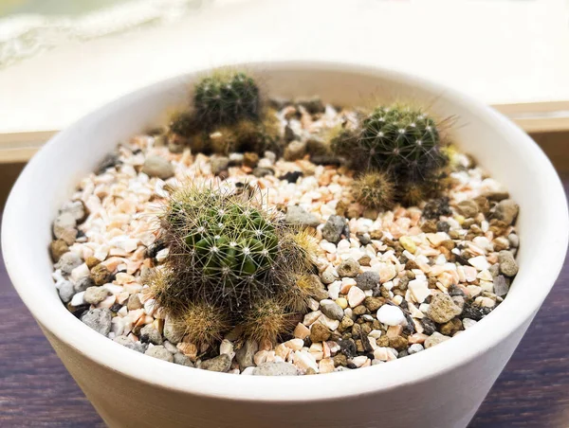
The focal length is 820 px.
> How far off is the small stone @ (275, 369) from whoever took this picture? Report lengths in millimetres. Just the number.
210
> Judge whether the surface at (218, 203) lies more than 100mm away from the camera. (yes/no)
yes
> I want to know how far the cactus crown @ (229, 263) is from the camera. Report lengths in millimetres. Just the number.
210
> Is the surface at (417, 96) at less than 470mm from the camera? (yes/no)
yes
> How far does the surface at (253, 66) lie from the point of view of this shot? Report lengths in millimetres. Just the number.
305
